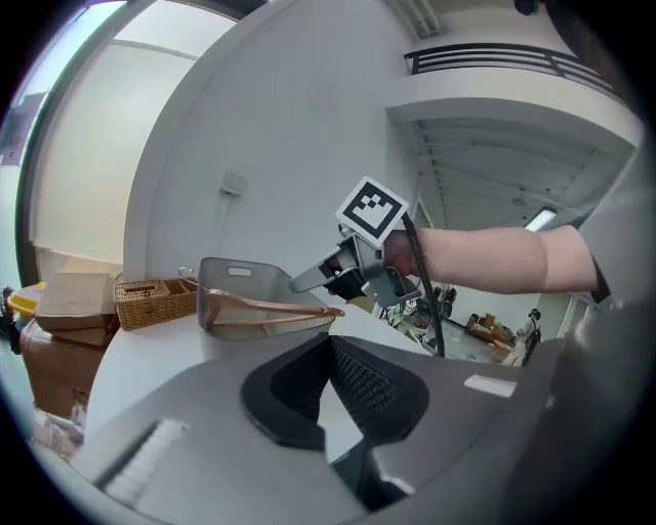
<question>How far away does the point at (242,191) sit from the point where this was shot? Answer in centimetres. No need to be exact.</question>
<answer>58</answer>
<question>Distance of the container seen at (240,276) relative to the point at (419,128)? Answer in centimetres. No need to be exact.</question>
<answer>214</answer>
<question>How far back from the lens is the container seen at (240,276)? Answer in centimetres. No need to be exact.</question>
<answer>49</answer>
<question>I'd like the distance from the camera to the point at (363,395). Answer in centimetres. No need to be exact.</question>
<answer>7</answer>
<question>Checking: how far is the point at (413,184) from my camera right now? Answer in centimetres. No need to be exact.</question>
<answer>176</answer>
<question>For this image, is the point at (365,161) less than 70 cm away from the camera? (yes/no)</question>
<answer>No.</answer>
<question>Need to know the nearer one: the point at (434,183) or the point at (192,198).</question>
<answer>point at (192,198)</answer>
